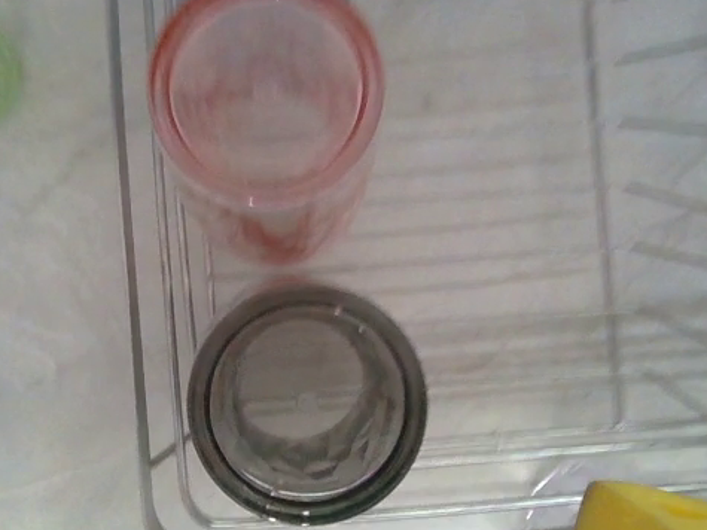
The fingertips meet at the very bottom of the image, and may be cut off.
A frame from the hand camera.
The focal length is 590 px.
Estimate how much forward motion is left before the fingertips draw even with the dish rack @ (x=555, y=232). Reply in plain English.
0.222 m along the approach axis.

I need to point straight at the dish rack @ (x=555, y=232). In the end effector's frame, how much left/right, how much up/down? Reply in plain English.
Shift 0.147 m to the right and 0.033 m down.

